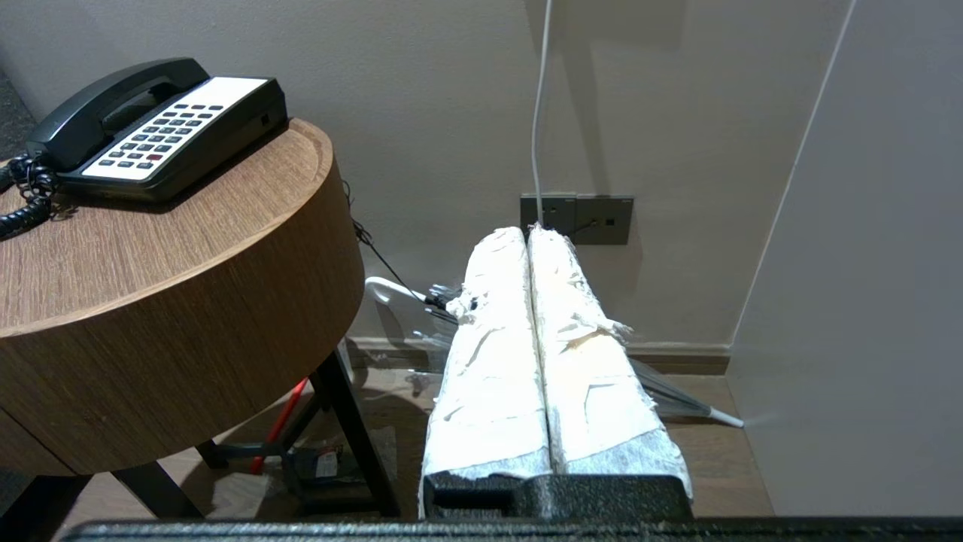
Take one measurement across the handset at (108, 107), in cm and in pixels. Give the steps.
True size ≈ 17.9 cm
Edges: (40, 154), (185, 57)
Size in the image = sqrt((185 - 40)^2 + (154 - 57)^2) = 174 px
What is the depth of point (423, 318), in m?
0.921
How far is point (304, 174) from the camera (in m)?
0.465
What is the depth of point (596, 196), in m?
0.736
